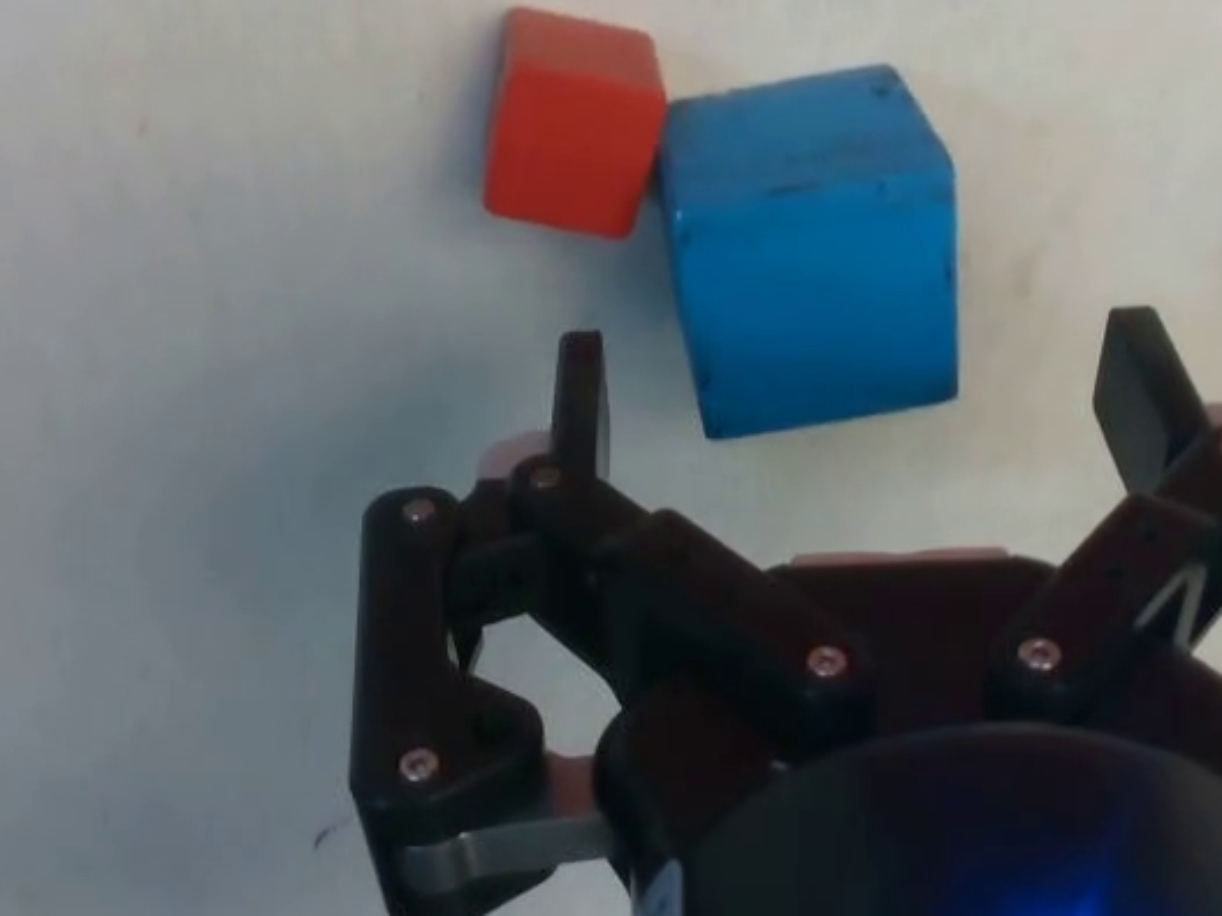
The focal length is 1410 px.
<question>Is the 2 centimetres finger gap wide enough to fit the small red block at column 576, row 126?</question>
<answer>no</answer>
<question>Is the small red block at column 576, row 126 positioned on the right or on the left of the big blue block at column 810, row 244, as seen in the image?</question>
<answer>left</answer>
